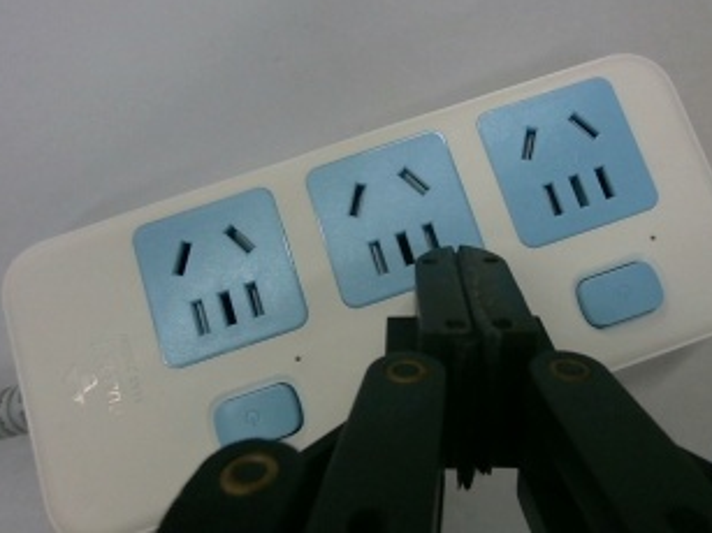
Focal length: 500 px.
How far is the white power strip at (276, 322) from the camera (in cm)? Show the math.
Actual size ≈ 16.4 cm
Edge pixels: (28, 408), (710, 175)
Apparent size = √((710 − 28)² + (408 − 175)²) = 721 px
Depth = focal length × actual size / apparent size = 500 × 16.4 / 721 = 11.4 cm
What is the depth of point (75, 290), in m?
0.12
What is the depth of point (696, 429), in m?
0.13
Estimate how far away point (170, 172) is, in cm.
14.9
